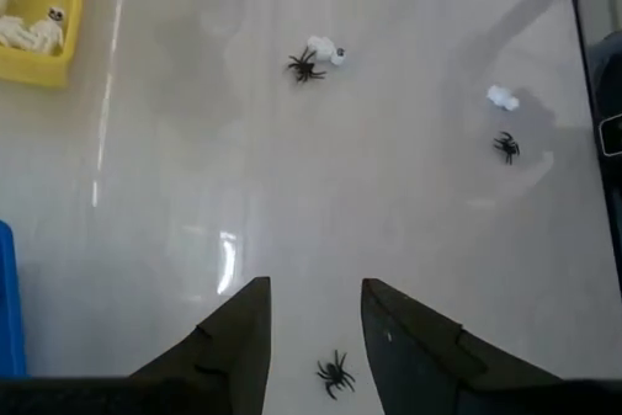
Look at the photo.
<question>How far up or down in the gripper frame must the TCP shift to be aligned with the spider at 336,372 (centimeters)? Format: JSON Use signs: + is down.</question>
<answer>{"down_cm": 14.9}</answer>
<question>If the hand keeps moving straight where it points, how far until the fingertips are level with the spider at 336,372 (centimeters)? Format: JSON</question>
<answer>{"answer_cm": 14.5}</answer>
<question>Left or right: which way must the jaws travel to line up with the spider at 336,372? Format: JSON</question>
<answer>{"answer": "right"}</answer>
